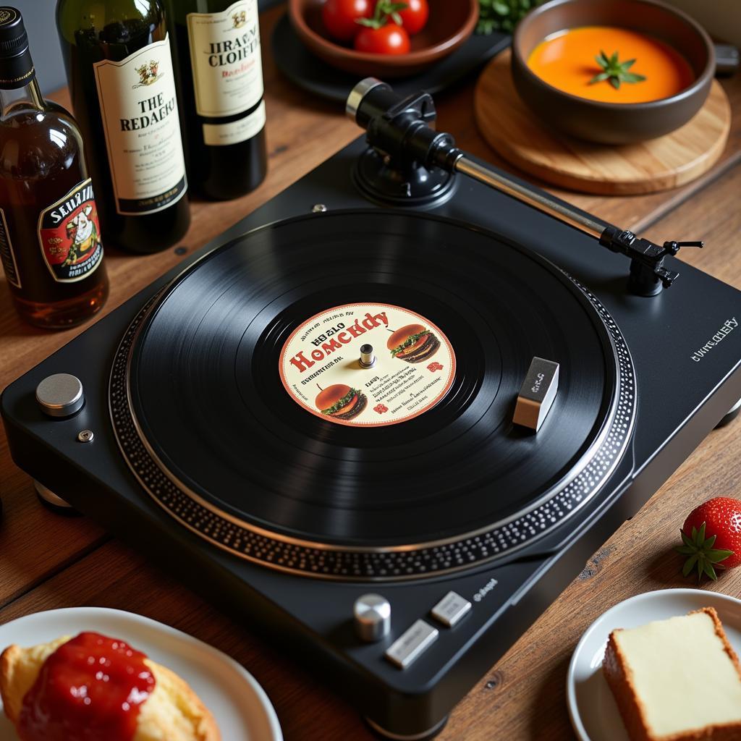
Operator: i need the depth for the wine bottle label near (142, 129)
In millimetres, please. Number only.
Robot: 1022
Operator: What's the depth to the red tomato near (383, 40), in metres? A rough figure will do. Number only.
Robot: 1.20
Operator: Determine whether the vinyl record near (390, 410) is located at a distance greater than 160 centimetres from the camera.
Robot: nope
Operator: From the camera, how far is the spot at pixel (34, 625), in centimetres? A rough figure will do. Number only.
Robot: 89
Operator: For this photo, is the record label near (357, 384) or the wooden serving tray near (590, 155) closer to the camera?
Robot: record label
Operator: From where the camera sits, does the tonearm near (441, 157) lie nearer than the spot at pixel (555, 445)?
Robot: nope
